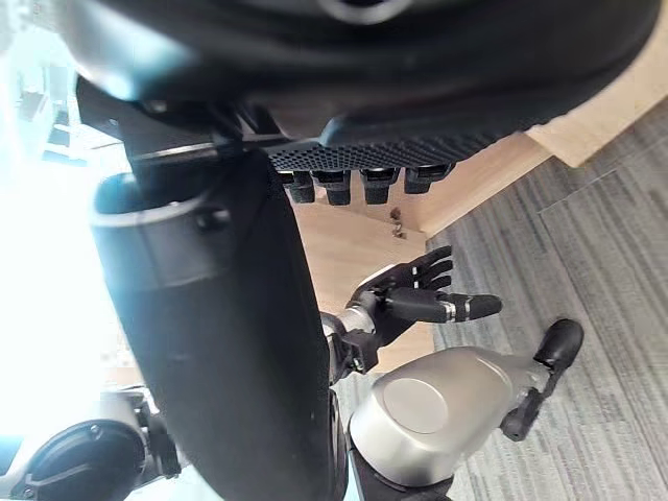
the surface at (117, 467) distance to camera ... 0.229 metres.
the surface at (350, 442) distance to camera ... 0.276 metres.
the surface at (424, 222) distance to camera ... 1.010 metres.
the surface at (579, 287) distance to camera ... 0.667 metres.
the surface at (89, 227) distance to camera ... 0.048 metres.
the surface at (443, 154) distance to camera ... 0.082 metres.
